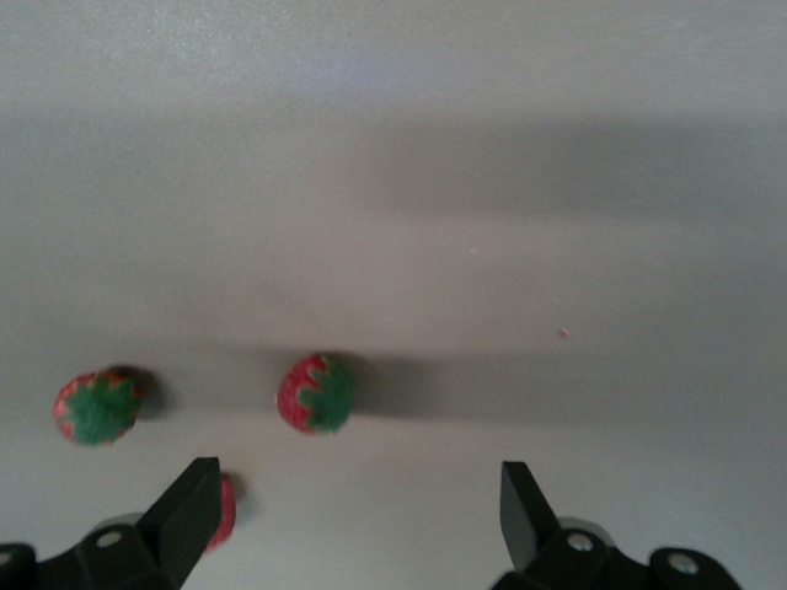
Using the gripper's own axes, the move from the fingertips to the strawberry at [315, 392] is 21 mm to the left, 20 mm up and 24 mm forward.
